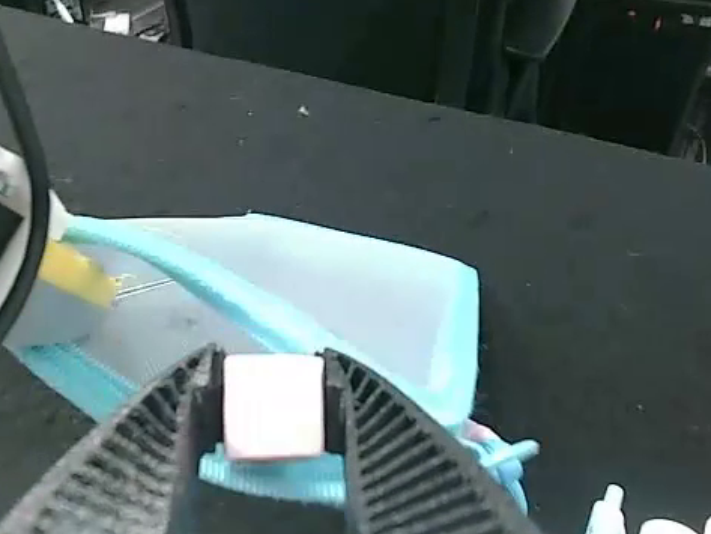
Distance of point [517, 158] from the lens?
0.425 m

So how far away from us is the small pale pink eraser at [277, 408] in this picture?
0.125 m

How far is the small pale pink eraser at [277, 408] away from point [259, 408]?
0.003 m

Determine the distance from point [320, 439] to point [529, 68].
0.865 m

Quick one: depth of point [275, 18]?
0.831 m

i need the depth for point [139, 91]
0.482 m

